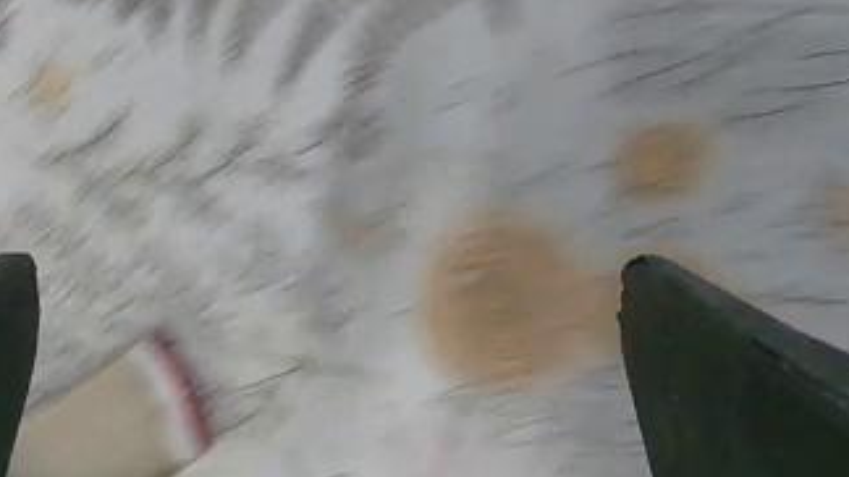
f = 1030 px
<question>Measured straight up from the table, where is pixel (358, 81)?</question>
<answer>Its height is 0.0 in.</answer>
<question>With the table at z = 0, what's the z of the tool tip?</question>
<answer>The drop is 5.2 in.</answer>
